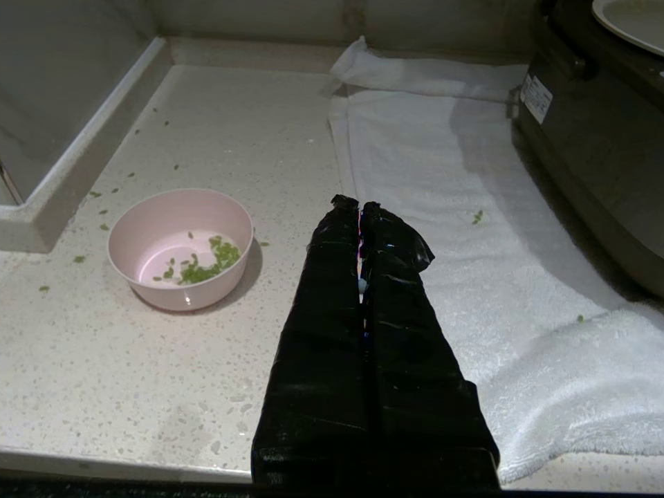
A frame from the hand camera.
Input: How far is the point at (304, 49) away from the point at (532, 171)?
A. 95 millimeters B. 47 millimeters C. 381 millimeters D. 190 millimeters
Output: C.
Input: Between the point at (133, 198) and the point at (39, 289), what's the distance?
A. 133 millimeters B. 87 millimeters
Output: A.
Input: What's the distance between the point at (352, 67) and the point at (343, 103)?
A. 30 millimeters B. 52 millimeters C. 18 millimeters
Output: B.
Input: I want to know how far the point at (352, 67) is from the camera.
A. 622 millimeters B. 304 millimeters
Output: A.
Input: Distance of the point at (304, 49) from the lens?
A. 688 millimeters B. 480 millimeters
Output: A.
